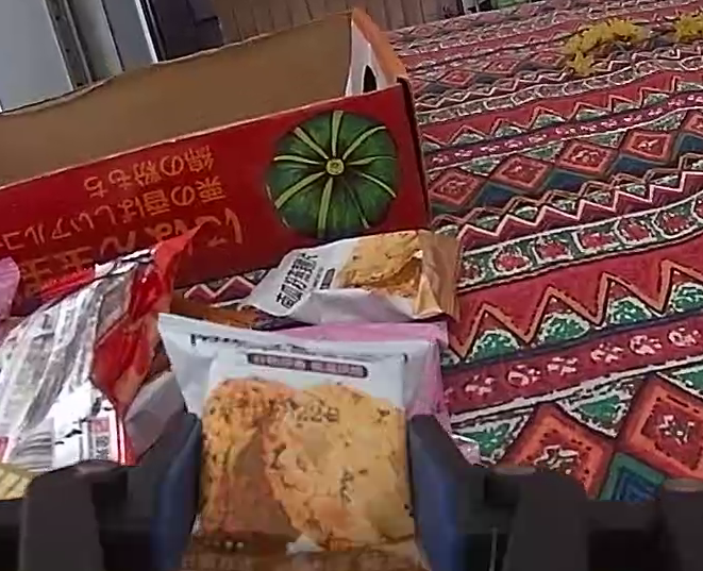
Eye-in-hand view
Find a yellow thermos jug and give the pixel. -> No yellow thermos jug in view, so I can't say.
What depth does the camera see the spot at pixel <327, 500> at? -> 124 millimetres, roughly.
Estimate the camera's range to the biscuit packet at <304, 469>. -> Depth: 128 millimetres.
